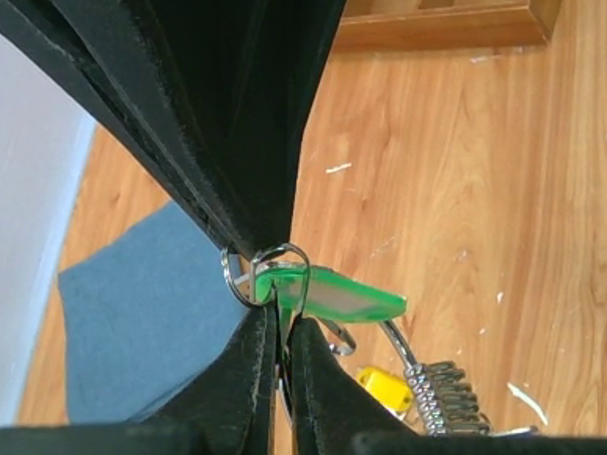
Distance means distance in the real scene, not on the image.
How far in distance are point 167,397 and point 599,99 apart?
430mm

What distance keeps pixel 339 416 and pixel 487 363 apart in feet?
1.170

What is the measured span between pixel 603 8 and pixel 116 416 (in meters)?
0.540

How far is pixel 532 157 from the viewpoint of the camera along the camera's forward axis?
43.8 cm

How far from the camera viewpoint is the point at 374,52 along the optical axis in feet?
1.826

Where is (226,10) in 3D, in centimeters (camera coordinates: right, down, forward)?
(-1.3, -3.6, 10.3)

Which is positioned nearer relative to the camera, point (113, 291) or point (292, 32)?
point (292, 32)

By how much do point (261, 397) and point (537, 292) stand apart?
356 mm

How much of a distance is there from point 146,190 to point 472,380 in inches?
17.23

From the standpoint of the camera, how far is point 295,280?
13.9 cm

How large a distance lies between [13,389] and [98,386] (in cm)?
20.3

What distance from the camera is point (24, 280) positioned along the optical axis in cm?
76.6

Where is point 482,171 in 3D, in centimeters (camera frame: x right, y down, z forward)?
(13.2, -4.1, 45.7)

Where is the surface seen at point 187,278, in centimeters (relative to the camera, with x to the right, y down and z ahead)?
(-11.3, 5.0, 59.1)

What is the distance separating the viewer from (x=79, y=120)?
82.5 centimetres

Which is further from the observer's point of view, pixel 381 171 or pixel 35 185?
pixel 35 185

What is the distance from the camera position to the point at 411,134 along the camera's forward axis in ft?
1.657

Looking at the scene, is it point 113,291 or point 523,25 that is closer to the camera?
point 523,25

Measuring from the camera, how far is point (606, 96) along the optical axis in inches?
16.53

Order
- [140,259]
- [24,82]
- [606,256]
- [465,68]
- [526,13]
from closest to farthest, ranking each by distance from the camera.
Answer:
[606,256] < [526,13] < [465,68] < [140,259] < [24,82]

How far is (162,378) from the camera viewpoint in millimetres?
568

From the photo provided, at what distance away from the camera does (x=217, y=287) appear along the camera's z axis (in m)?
0.564

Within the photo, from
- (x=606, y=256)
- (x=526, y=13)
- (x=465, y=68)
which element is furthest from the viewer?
(x=465, y=68)
